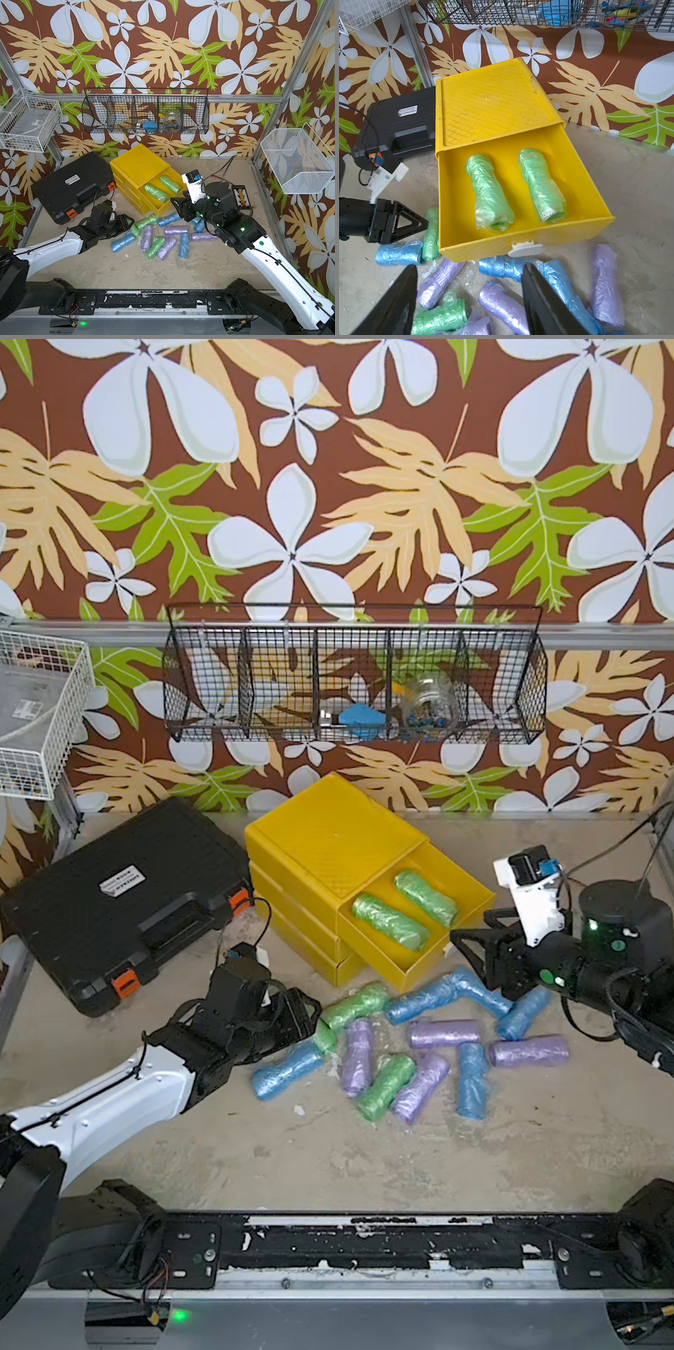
* **the yellow drawer at x=491, y=246 depth from viewpoint:** 8.4 inches.
* **the spot at pixel x=516, y=300 camera distance:** 13.6 inches.
* **extra camera distance the spot at pixel x=507, y=33 compared to the spot at pixel x=450, y=215:** 11.3 inches.
* **the spot at pixel x=604, y=116 depth estimate:** 22.9 inches.
* **lens-to-spot at pixel x=383, y=268 distance:** 14.5 inches.
